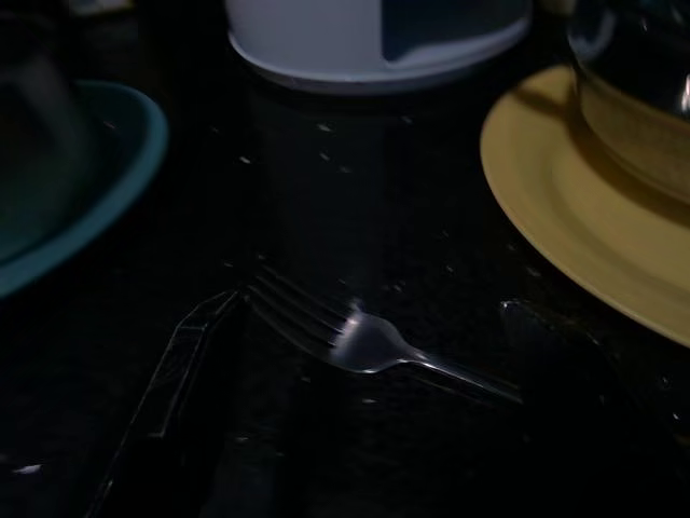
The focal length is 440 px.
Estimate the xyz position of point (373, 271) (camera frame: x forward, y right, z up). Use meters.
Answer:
(0.175, 0.010, -0.006)

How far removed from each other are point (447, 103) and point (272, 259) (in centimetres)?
15.0

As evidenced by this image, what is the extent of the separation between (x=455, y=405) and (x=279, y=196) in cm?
12.8

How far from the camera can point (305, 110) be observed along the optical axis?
26.7 centimetres

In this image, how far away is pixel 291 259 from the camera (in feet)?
0.600

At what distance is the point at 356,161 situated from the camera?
0.753 feet

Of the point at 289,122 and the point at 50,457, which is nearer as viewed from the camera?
the point at 50,457

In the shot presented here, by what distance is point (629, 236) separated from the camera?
17.1cm

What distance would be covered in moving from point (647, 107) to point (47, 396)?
0.776 ft

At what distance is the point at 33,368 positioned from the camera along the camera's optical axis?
6.20 inches

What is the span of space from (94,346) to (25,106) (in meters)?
0.097

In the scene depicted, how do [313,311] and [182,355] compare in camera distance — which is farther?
[313,311]

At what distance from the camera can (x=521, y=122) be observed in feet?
0.715

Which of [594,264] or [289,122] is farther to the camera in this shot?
[289,122]

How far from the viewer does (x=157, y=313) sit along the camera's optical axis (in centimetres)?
16.9

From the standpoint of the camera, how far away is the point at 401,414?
0.442ft

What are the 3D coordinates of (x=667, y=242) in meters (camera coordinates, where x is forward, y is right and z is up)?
(0.167, 0.123, 0.005)

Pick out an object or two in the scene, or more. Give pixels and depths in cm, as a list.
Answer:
- fork (372,346): 15.1 cm
